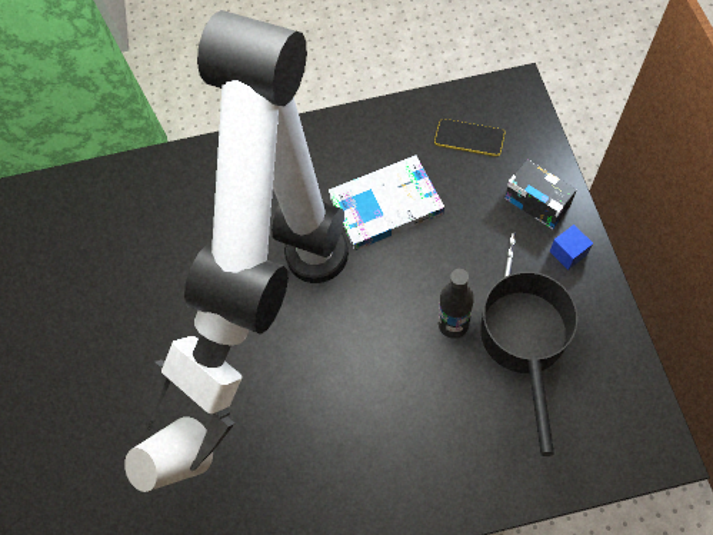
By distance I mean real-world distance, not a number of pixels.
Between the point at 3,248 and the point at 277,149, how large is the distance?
2.690 ft

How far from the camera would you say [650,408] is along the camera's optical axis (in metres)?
1.319

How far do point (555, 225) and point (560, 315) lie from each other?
195mm

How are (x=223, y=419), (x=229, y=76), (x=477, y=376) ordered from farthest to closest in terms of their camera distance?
1. (x=477, y=376)
2. (x=223, y=419)
3. (x=229, y=76)

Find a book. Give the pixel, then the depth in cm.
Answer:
[386,202], 150.0 cm

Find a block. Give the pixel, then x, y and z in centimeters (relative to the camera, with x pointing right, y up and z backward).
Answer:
[570,246], at (41.9, 4.1, -140.3)

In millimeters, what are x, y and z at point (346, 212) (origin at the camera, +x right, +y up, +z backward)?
(-20, 115, -1498)

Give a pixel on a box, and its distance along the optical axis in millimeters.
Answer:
(540, 193), 1432 millimeters

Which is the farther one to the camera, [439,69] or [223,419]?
[439,69]

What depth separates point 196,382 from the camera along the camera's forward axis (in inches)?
40.41

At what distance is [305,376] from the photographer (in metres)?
1.394

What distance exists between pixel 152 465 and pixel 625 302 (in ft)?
2.999

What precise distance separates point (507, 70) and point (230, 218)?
0.965 meters

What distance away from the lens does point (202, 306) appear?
3.200 ft

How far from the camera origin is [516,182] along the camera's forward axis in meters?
1.447

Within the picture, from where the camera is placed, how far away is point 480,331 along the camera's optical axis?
4.572 feet

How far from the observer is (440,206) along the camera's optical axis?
1486mm

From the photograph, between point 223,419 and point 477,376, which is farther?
point 477,376

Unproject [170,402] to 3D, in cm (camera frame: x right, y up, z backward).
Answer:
(-35.1, -25.5, -139.4)

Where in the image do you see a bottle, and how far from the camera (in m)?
[456, 305], 1.261 m

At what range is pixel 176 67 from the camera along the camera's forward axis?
2.713 m
